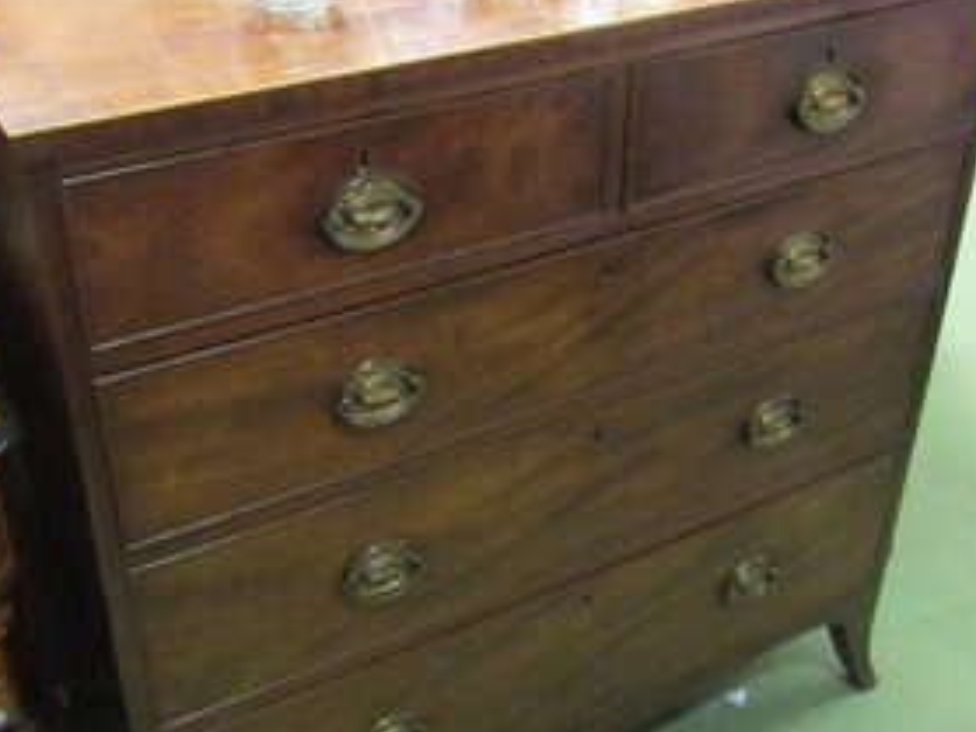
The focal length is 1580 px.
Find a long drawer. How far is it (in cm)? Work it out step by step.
Position in the image: (512, 341)
Endpoints: (113, 467), (953, 194)
Size in pixels = √((953 − 113)² + (467 − 194)²) = 883 px
True size ≈ 81.7 cm
Distance from the camera = focal length × true size / size in pixels = 1580 × 81.7 / 883 = 146.2 cm
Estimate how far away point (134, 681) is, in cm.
142.6
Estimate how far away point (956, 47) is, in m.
1.591
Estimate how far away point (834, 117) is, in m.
1.536
